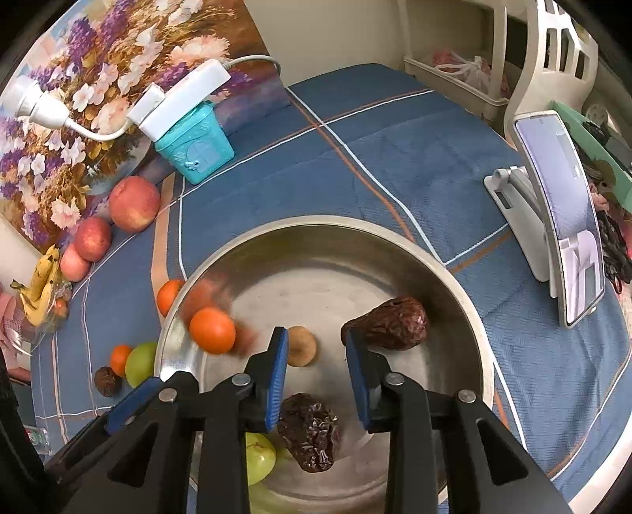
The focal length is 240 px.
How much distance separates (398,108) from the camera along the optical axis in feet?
0.796

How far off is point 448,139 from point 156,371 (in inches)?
14.01

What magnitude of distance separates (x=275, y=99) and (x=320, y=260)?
10.70 inches

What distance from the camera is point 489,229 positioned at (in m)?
0.161

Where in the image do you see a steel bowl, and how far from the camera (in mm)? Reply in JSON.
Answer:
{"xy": [446, 276], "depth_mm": 127}

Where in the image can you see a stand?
(525, 227)

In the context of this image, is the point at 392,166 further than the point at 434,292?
Yes

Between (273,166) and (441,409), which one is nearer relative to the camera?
(441,409)

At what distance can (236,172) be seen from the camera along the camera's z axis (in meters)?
0.254

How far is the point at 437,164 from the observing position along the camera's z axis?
19.6 centimetres

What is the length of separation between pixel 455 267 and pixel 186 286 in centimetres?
20.6

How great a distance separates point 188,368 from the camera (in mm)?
168

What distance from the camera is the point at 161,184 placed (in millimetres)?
310

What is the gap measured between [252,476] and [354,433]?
7.4 centimetres

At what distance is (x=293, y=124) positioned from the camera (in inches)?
10.70

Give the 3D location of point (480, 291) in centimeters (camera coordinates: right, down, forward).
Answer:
(12.0, 1.4, 14.6)

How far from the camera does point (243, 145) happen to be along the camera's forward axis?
0.917ft

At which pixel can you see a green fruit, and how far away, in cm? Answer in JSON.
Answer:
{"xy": [259, 456], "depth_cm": 11.5}

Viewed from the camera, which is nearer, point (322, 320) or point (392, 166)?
point (322, 320)

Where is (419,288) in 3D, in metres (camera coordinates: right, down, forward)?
(0.066, 0.010, 0.142)
